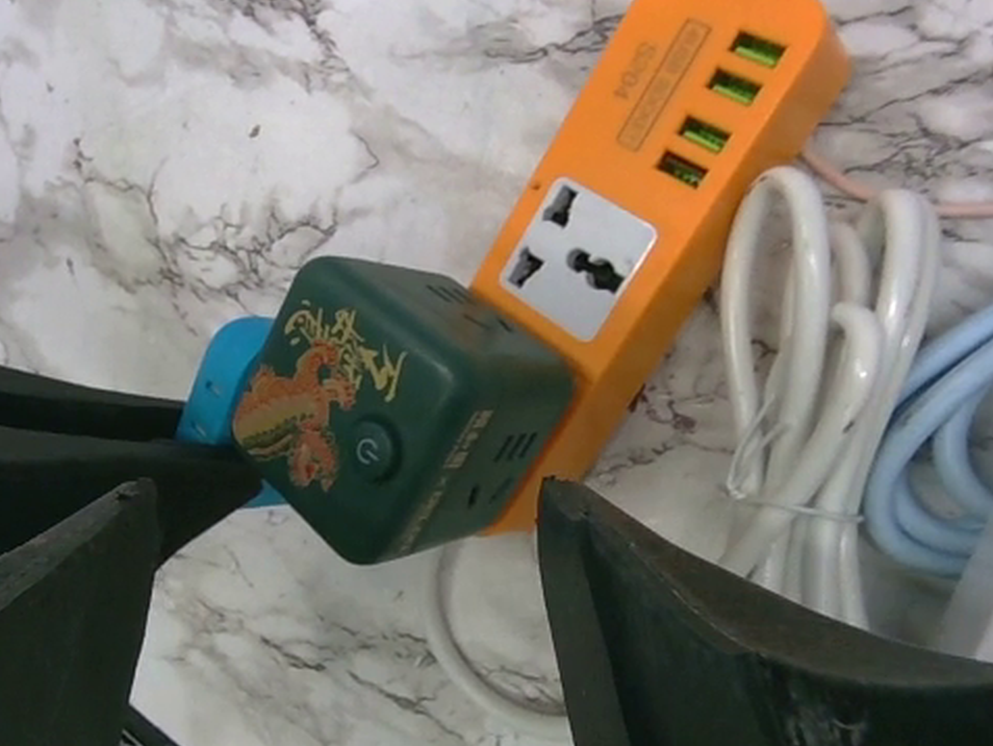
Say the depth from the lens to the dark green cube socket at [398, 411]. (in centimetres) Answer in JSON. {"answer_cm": 17.4}
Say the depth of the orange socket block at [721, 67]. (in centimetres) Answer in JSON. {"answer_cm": 19.1}
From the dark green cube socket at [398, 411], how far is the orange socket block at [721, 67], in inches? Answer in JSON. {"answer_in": 4.4}
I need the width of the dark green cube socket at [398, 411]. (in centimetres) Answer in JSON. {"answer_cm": 7.2}
